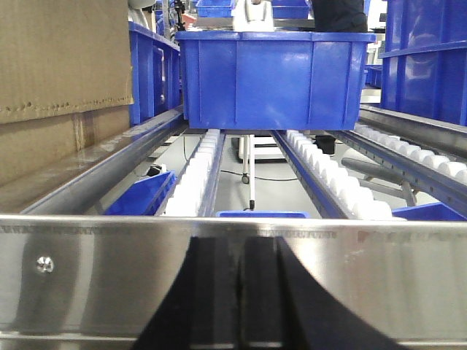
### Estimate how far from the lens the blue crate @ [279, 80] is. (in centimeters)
65.9

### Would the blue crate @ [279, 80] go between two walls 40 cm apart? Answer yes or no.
yes

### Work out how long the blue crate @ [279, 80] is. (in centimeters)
32.9

